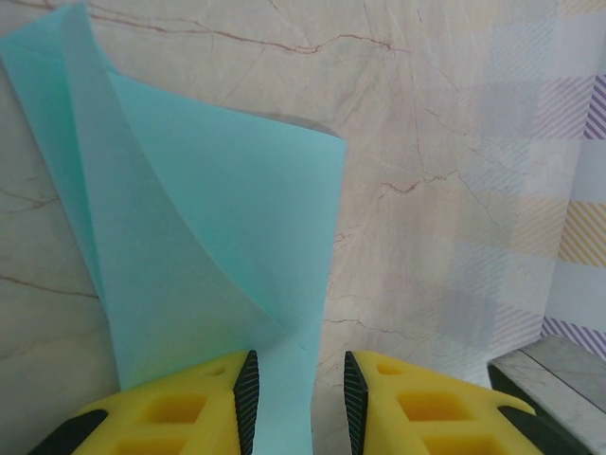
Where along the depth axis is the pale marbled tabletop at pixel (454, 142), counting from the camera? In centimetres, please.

Along the camera's viewing axis, the pale marbled tabletop at pixel (454, 142) is 17.3 centimetres out.

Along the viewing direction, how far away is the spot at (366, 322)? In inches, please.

In this image, the depth of the spot at (366, 322) is roughly 5.6 inches.

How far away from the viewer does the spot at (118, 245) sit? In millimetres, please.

The camera sees the spot at (118, 245) at a depth of 68 millimetres.

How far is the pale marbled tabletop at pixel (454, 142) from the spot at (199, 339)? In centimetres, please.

Measured point to point, the pale marbled tabletop at pixel (454, 142) and the spot at (199, 339) are 14.5 centimetres apart.

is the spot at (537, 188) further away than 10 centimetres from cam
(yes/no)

Yes

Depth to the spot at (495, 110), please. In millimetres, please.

In this image, the depth of the spot at (495, 110) is roughly 206 millimetres.

